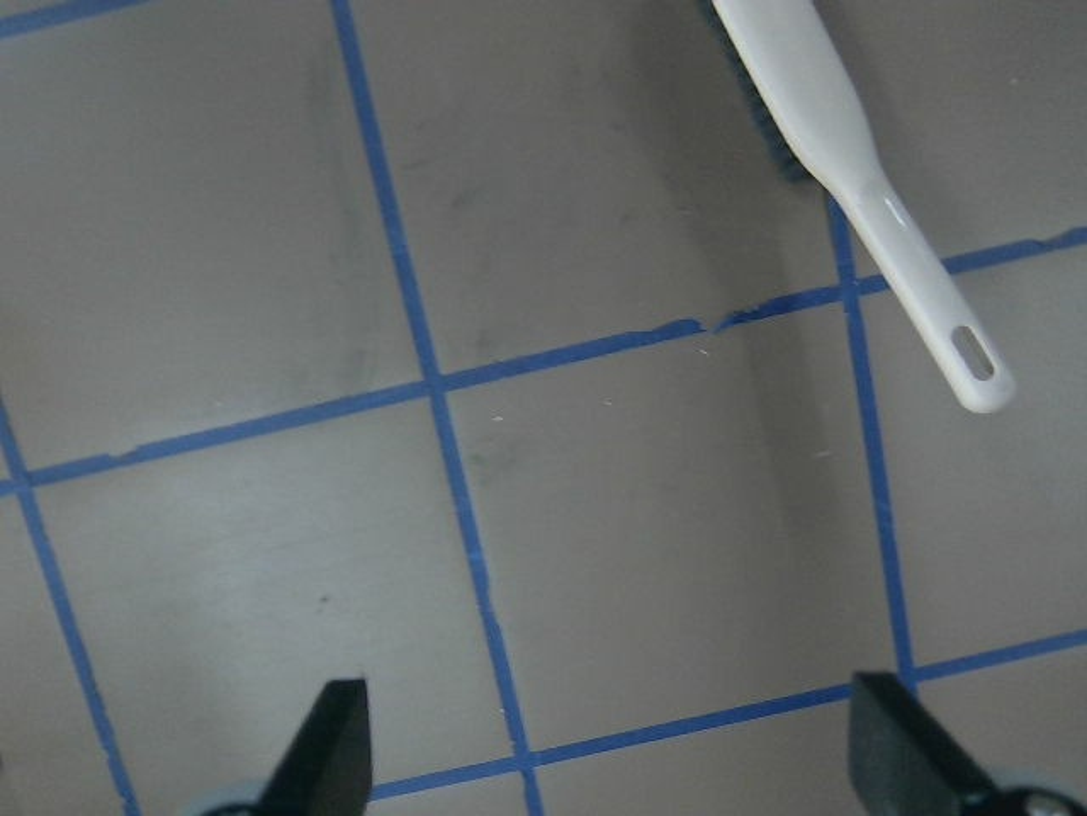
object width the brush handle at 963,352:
2.4 centimeters
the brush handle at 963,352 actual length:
12.2 centimeters
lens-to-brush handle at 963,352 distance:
36.9 centimeters
